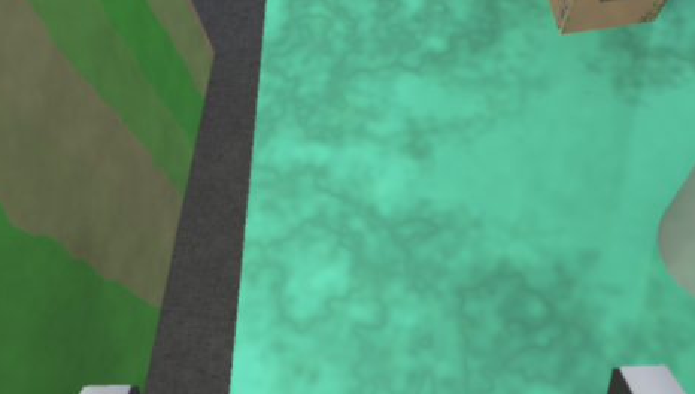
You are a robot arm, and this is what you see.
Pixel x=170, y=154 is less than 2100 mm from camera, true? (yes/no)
Yes.
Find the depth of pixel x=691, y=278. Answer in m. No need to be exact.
0.21 m.
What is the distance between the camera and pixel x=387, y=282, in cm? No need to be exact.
23 cm.
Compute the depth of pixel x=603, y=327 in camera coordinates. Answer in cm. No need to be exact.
22 cm.
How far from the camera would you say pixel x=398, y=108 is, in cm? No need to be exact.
26 cm.
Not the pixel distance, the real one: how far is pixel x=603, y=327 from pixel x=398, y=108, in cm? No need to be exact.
13 cm.
